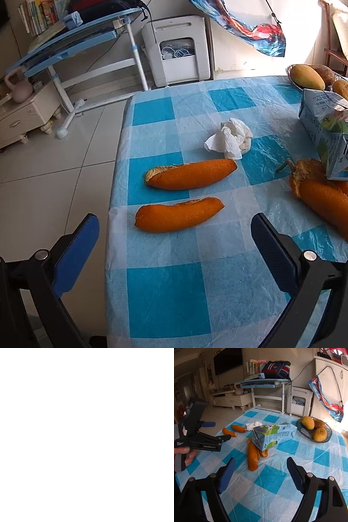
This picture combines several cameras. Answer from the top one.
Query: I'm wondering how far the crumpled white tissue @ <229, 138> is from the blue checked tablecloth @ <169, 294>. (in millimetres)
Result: ~141 millimetres
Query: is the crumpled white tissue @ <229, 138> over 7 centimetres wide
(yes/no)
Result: No
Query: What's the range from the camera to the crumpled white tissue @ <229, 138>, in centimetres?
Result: ~17.1 centimetres
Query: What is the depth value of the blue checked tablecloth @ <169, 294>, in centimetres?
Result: ~10.8 centimetres
